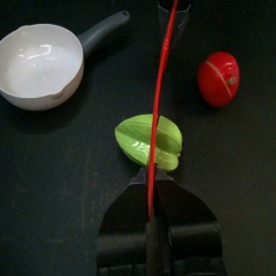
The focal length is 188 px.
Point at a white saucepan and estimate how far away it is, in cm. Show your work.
Location: (36, 66)
Edges: (56, 25), (67, 99)
Span in the image = sqrt((67 - 56)^2 + (99 - 25)^2) = 75 px
Actual span ≈ 9.8 cm
Depth = focal length * actual span / span in the image = 188 * 9.8 / 75 = 24.6 cm
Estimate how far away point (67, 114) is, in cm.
25.0
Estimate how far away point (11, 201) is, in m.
0.201
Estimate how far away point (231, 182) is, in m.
0.220
